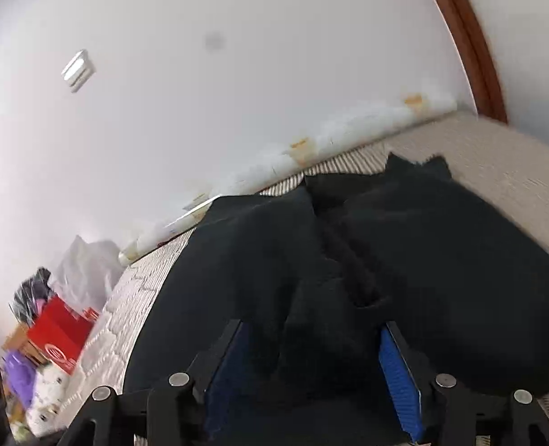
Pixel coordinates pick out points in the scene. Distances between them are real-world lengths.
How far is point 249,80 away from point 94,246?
21.88 inches

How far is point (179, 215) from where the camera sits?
0.626 metres

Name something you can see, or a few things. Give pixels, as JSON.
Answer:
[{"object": "red box", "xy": [61, 335]}, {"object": "garment", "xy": [441, 273]}]

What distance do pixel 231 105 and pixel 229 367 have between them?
1.670ft

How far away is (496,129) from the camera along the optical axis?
302mm

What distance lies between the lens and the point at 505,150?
254 millimetres

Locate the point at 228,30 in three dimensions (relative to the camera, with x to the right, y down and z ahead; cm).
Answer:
(-9.9, -36.3, 42.5)

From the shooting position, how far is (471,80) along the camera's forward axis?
395 mm

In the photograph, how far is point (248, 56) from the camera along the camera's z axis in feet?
1.485

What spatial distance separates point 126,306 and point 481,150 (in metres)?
0.655

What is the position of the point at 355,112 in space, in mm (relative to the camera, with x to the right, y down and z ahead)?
(149, -217, 488)

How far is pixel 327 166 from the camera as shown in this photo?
484 millimetres

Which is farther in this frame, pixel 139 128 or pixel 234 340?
pixel 139 128

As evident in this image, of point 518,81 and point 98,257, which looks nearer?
point 518,81

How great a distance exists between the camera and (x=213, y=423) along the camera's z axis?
0.204 feet

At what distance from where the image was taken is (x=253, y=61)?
456 millimetres

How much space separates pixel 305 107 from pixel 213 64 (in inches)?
7.87

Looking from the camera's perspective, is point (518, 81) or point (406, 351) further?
point (518, 81)
